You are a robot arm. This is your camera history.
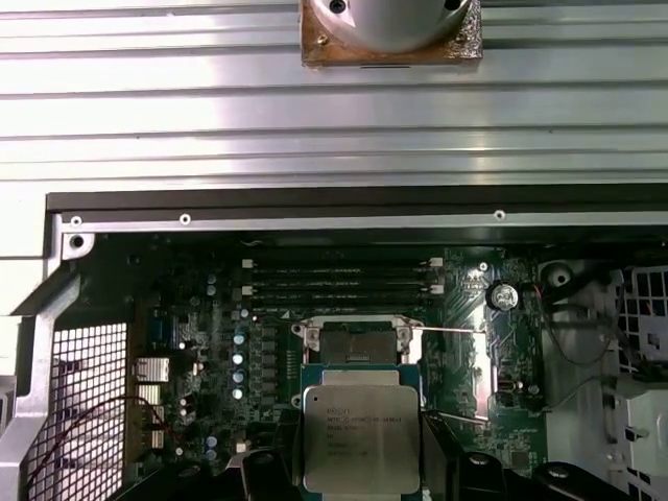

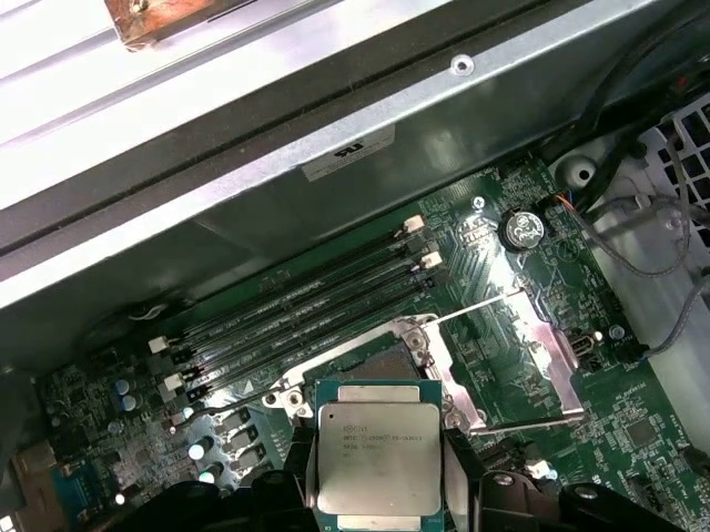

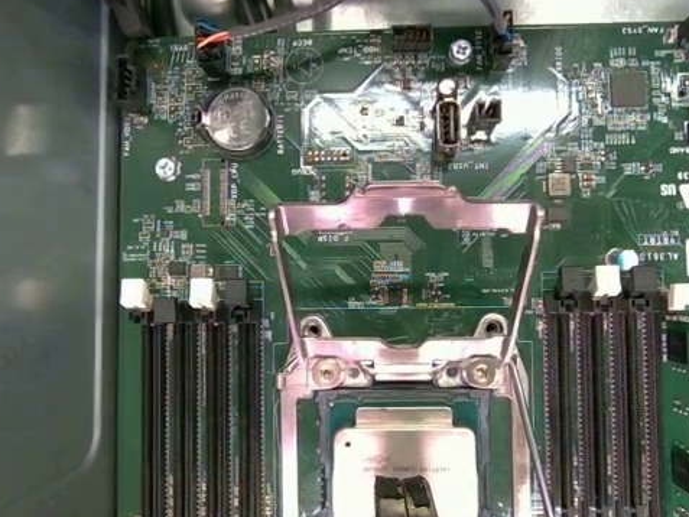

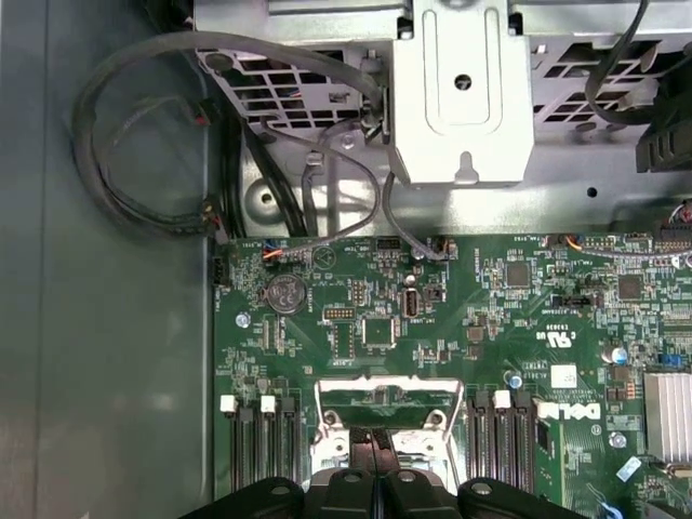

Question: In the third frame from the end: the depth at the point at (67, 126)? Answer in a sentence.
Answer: I'd say 0.270 m.

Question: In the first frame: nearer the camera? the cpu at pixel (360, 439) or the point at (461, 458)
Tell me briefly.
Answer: The point at (461, 458), I think.

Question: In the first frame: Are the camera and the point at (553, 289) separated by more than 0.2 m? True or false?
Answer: True.

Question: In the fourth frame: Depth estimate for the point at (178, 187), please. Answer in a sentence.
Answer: The point at (178, 187) sits about 0.196 m away.

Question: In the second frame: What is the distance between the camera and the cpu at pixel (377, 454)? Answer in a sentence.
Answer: It's about 0.143 m away.

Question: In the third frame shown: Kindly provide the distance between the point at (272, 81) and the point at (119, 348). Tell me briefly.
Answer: Straight line: 0.098 m.

